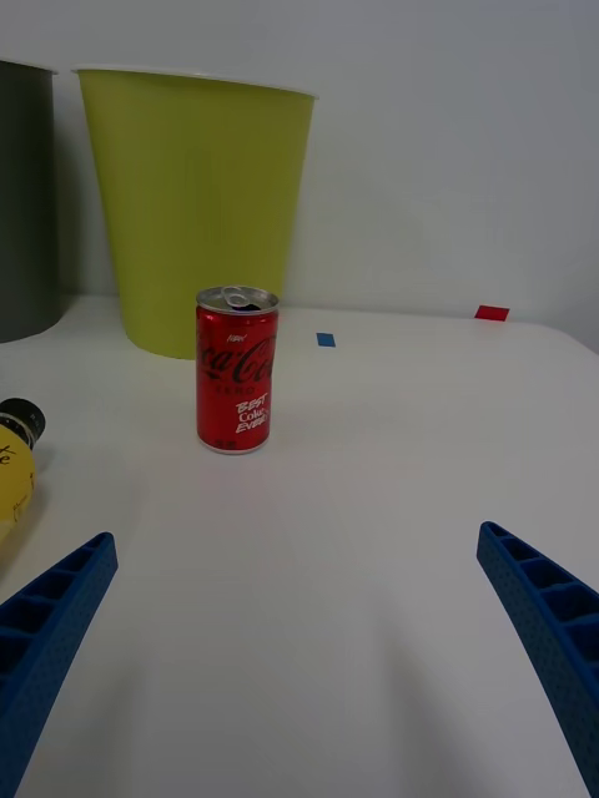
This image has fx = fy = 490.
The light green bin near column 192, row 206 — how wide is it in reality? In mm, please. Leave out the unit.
169
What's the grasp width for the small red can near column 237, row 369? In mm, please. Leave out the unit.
49
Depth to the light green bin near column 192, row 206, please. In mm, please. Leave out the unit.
390
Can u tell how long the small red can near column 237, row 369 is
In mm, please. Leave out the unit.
110
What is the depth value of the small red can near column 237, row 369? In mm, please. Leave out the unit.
303
